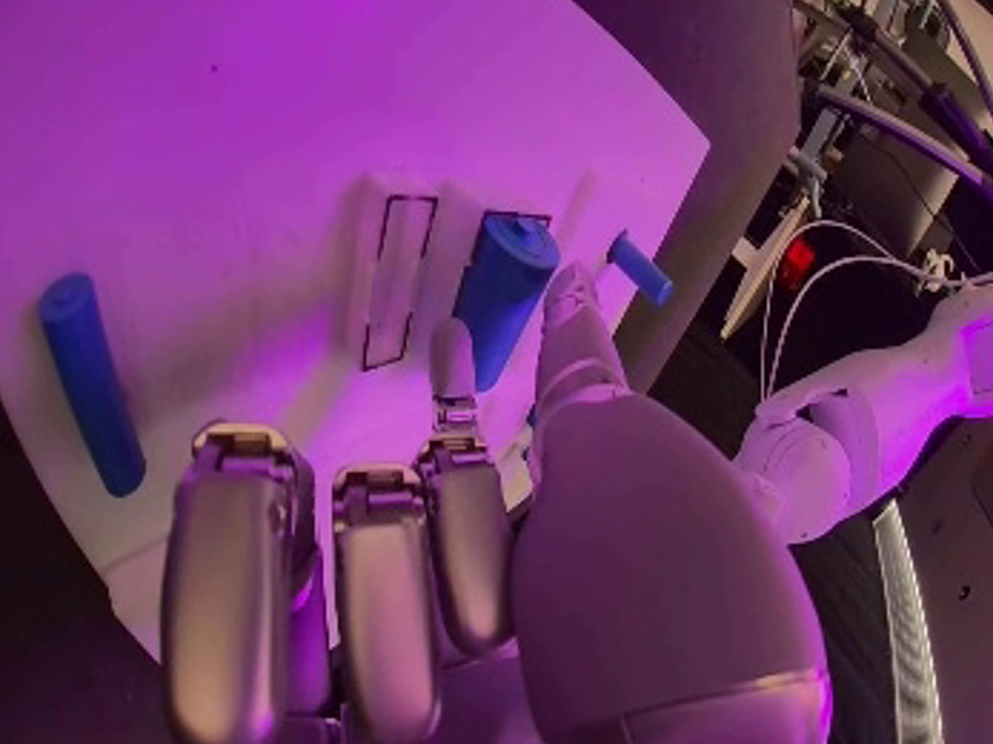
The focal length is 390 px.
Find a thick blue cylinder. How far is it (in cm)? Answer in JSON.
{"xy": [516, 258], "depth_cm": 12.7}
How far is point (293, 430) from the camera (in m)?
0.134
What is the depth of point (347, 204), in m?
0.099
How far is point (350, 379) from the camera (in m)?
0.143
